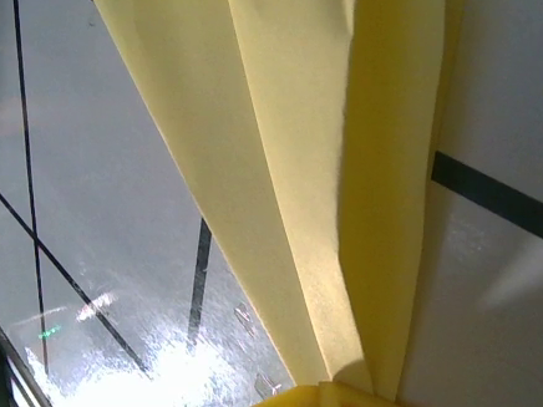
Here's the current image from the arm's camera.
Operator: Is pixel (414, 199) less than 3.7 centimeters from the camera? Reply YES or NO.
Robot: NO
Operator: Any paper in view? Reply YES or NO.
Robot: YES
